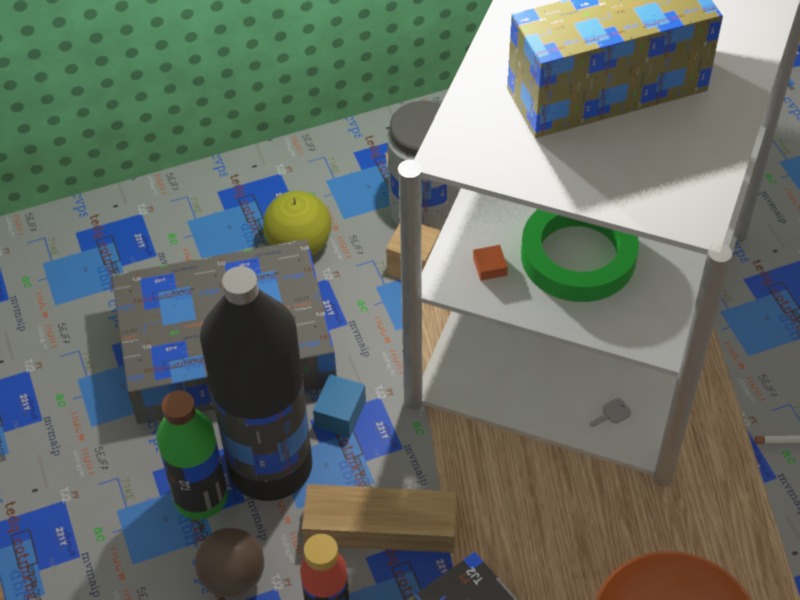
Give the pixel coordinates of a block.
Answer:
(381, 517)

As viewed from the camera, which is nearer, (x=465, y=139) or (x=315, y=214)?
(x=465, y=139)

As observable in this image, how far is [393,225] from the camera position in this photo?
5.638 feet

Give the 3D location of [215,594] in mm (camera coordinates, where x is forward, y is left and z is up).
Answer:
(1412, 176, -282)

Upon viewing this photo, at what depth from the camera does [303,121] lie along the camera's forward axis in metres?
1.921

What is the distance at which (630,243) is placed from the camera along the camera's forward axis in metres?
1.424

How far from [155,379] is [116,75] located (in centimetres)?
42.4

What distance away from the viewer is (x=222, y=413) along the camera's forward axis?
1.393m

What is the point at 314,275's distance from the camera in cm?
159.6

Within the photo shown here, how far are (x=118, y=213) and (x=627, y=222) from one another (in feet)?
2.372

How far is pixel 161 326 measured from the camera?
1558 mm

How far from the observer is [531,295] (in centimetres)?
141.8

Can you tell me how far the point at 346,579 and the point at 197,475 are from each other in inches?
7.17

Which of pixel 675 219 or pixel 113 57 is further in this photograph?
pixel 113 57

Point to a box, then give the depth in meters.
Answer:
(607, 58), 1.245 meters

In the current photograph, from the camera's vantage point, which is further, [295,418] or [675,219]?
[295,418]

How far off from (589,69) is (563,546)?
49.0 centimetres

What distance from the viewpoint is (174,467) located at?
141.2cm

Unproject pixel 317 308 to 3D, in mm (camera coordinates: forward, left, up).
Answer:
(1569, 88, -9)
